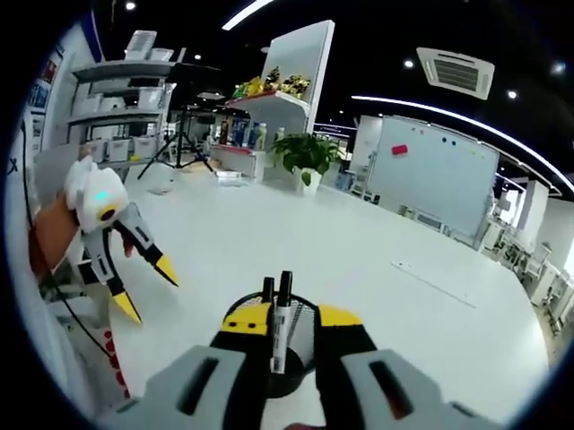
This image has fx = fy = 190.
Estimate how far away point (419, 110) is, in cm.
330.1
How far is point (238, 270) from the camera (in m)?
0.33
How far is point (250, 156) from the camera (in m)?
1.01
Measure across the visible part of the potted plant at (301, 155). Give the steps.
Physical size ~ 28.4 cm
Edges: (279, 140), (325, 172)
Size in the image = sqrt((325 - 279)**2 + (172 - 140)**2) = 56 px
